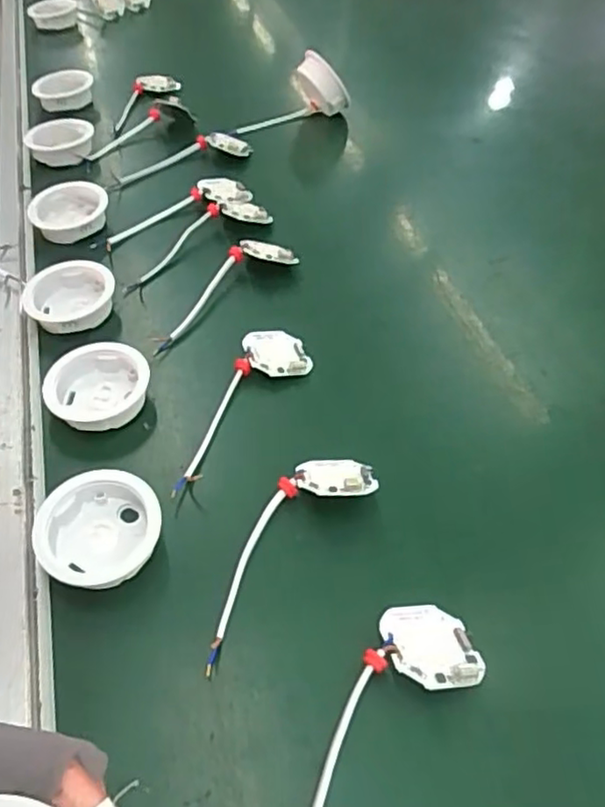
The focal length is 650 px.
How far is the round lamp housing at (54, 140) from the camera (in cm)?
70.6
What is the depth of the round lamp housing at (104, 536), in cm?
38.4
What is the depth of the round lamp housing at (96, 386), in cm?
46.3
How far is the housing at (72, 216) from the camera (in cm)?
61.4
